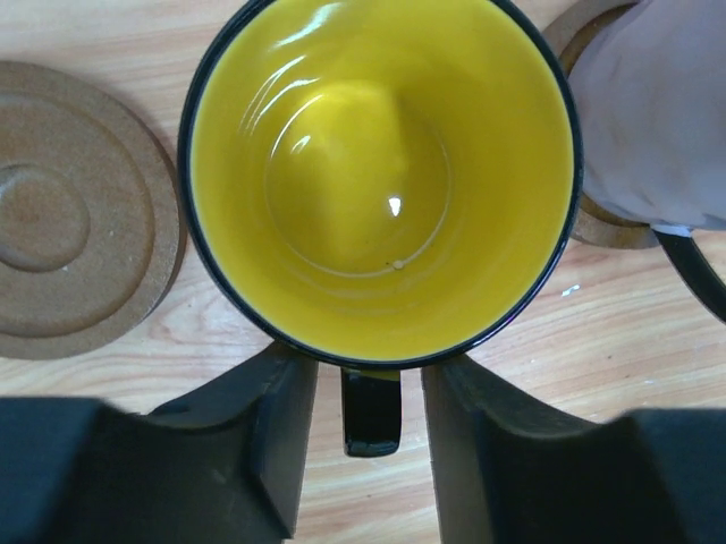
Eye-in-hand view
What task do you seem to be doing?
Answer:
I seem to be grasping or releasing a mug by its handle, perhaps to move it on or off a coaster.
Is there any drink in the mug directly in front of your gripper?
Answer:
No, the mug looks empty.
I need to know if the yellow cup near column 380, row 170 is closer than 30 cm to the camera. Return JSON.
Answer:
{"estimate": true}
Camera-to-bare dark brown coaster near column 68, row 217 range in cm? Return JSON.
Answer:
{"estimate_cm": 16.9}
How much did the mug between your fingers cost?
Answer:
I can't tell its price from the photo.
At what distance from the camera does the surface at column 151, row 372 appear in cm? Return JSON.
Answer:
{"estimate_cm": 18.8}
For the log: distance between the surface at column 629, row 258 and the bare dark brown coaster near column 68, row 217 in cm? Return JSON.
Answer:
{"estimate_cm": 24.1}
